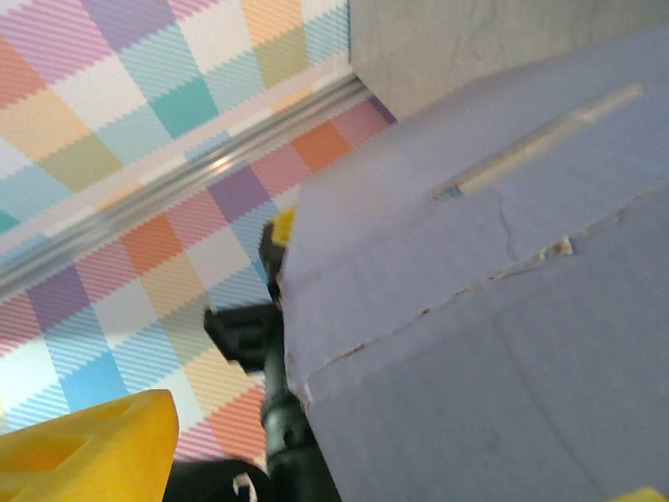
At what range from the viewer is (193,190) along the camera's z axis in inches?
29.18

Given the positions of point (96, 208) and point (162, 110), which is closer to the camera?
point (162, 110)

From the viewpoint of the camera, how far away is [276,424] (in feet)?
0.521

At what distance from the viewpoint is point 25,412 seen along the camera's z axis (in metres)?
0.625

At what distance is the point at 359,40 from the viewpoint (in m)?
0.663

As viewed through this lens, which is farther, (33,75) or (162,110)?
(162,110)

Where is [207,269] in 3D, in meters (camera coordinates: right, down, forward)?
(-0.205, 0.028, 0.688)

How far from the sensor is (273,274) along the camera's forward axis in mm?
195

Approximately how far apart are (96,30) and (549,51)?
0.491 m

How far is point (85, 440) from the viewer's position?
0.227 ft

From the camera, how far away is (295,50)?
663 mm

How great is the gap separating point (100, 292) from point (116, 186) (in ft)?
0.588

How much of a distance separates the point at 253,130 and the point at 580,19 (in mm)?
543

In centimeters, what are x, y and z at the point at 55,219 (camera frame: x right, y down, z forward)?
(-44.7, -5.5, 66.5)

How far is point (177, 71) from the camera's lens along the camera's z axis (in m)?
0.577

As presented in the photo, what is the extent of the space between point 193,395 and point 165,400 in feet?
1.913

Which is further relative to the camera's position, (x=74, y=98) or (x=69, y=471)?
(x=74, y=98)

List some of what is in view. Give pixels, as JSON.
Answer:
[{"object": "box panel", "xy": [491, 294]}]
